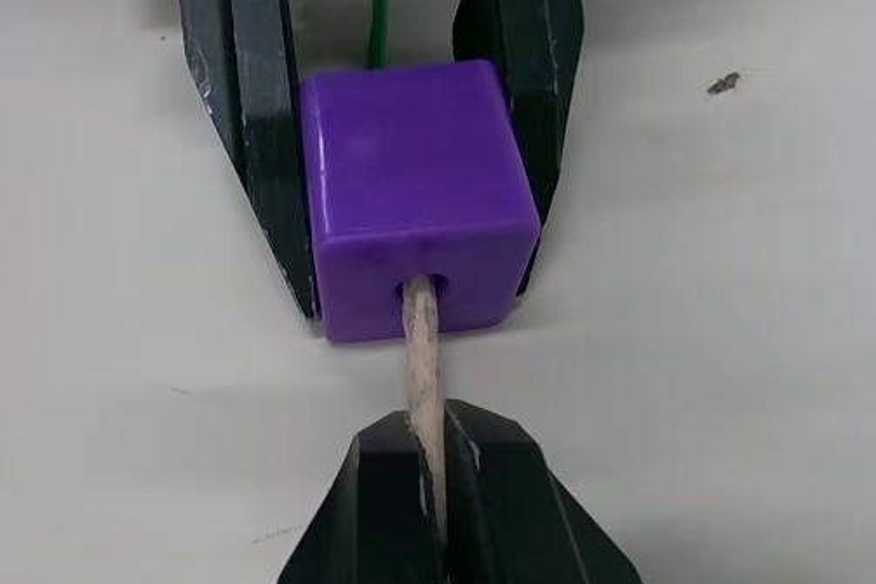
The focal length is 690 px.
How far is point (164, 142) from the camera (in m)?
0.124
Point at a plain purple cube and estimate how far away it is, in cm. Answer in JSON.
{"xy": [418, 185], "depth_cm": 9.2}
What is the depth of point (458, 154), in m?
0.095
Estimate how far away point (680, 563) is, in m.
0.089
